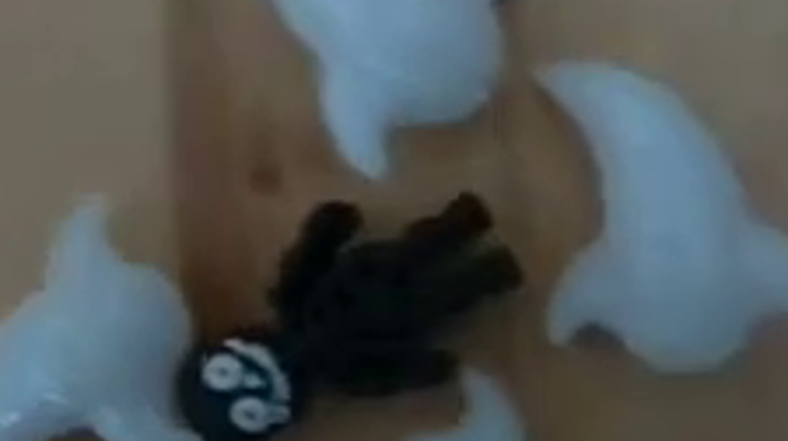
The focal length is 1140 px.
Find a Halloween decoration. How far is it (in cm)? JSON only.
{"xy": [362, 295], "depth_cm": 11.1}
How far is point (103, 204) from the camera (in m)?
0.118
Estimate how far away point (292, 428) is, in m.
0.117
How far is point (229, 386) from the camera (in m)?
0.110
